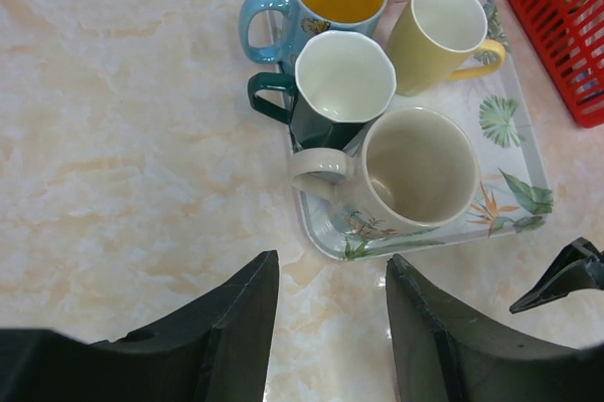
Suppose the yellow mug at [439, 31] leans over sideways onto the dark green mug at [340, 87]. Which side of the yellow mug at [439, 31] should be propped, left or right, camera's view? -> left
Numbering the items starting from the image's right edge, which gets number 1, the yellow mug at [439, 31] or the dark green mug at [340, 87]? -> the yellow mug
